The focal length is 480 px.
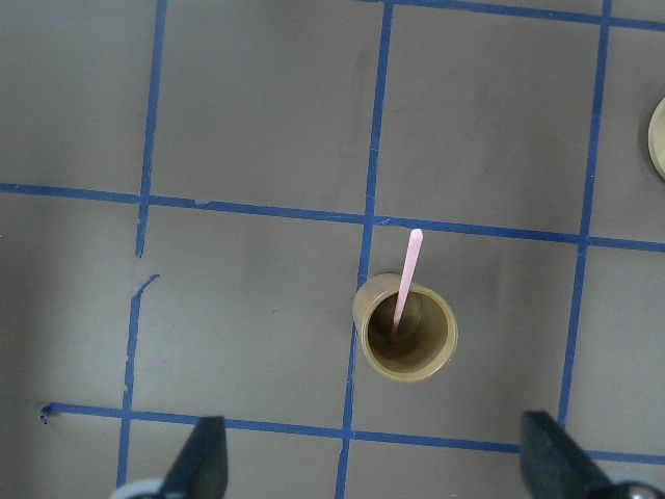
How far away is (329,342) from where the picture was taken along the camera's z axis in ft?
1.754

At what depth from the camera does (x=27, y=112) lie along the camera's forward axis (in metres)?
0.523

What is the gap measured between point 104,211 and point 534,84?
0.492 m

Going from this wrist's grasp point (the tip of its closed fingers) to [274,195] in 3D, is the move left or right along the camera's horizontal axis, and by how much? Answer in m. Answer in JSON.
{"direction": "left", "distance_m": 0.081}

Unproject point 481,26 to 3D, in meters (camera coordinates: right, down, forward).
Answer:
(0.156, -0.240, 0.522)

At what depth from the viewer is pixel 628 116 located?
527mm

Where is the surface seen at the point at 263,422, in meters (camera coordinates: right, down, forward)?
(-0.084, 0.197, 0.538)

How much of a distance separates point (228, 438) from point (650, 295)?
0.500 meters

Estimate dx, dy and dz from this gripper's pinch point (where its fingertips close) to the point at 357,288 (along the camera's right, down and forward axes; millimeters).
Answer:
(11, -13, 373)

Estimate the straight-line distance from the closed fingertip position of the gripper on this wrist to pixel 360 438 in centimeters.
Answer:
41.0

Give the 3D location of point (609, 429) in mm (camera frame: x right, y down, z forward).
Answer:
(306, 207, 540)

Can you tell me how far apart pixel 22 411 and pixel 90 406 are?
78mm

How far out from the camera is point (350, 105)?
1.722ft

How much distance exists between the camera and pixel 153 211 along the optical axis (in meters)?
0.528

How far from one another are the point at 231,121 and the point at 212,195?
0.084 metres

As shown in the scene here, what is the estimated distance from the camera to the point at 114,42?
520 millimetres

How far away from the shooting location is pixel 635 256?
53.3 cm

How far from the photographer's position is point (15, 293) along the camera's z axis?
0.530 metres

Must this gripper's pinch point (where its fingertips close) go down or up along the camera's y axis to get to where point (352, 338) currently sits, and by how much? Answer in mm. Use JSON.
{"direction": "down", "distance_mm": 42}

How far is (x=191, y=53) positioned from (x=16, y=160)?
226mm

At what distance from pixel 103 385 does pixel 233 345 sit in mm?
152

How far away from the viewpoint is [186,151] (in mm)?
526
